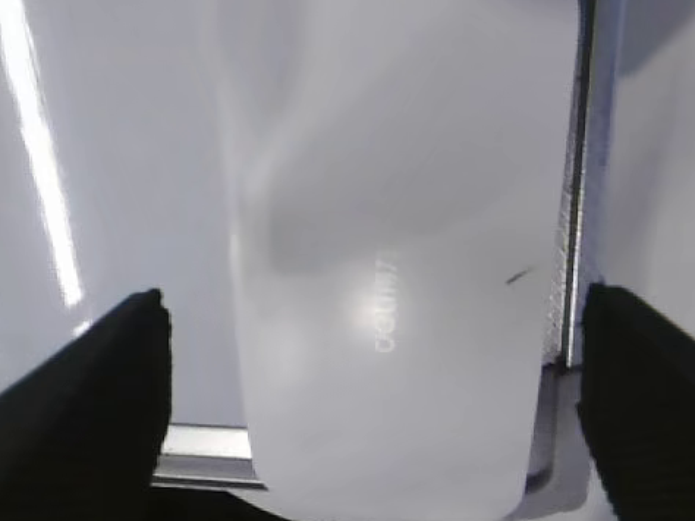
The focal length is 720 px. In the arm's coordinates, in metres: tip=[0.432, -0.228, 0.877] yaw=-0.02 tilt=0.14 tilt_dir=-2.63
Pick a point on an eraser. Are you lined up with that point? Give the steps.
Eraser: pixel (398, 153)
Going straight down, the gripper lands at: (380, 284)
Offset right in the picture: about 0.002 m
Offset up in the picture: about 0.025 m
Picture right, in the arm's axes = (cos(yaw), sin(yaw)) = (cos(-0.02), sin(-0.02)) = (1.000, -0.020)
Picture up, in the arm's axes = (-sin(yaw), cos(yaw)) = (0.020, 1.000)
Move = offset right * picture right + offset up * picture up = 0.002 * (1.000, -0.020) + 0.025 * (0.020, 1.000) = (0.003, 0.025) m
New position = tip + move = (0.432, -0.228) + (0.003, 0.025) = (0.435, -0.203) m
Length of the move = sqrt(0.003^2 + 0.025^2) = 0.025 m
Lined up (within 0.02 m)? 0.025 >= 0.02, so no
